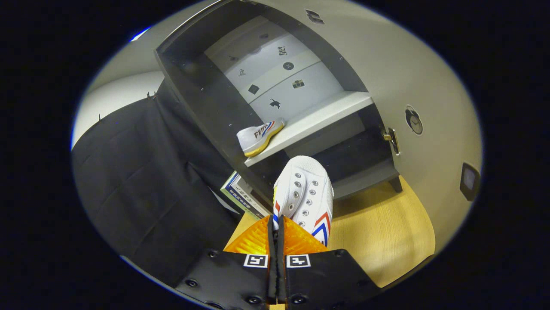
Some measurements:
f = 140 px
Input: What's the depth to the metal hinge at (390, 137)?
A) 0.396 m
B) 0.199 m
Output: B) 0.199 m
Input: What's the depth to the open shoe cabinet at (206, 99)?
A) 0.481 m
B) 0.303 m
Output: B) 0.303 m
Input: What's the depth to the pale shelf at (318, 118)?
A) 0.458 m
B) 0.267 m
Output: B) 0.267 m
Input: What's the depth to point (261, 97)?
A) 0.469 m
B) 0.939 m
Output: A) 0.469 m
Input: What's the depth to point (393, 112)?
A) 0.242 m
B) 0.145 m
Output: B) 0.145 m
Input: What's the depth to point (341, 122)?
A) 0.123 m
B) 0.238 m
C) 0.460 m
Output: C) 0.460 m
